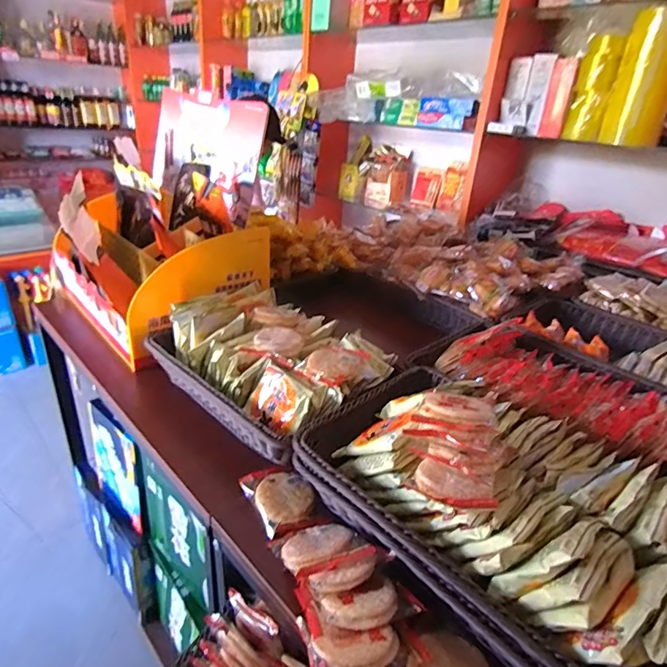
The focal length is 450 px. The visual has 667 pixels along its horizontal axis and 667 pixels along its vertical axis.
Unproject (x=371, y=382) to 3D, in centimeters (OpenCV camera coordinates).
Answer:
(5.9, 7.4, 68.5)

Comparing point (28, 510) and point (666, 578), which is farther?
point (28, 510)

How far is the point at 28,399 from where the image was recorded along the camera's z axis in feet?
7.173

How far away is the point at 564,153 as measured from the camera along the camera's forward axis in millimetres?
1689

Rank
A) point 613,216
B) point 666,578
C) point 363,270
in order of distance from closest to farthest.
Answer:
point 666,578, point 363,270, point 613,216

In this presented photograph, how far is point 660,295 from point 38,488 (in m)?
2.117

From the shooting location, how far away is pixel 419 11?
1.690m

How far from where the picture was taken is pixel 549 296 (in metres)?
1.137

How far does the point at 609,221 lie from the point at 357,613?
5.180 ft

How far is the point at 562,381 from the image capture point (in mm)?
738

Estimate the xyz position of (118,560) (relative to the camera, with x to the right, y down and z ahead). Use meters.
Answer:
(-0.592, 0.624, 1.235)

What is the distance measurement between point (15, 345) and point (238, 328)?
228.9 centimetres

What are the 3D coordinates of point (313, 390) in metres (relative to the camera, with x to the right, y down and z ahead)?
(-0.029, 0.082, 0.645)

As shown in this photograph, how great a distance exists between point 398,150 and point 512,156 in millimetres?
645

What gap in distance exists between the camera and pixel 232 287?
0.910 meters

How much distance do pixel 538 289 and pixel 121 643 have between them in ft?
4.850

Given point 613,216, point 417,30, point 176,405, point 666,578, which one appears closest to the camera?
point 666,578

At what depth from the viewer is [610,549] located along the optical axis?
0.405 m

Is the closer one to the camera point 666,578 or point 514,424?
point 666,578

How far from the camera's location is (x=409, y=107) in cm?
174.9

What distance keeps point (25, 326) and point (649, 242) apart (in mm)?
2896

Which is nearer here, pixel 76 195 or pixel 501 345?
pixel 501 345

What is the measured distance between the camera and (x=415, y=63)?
2.061m
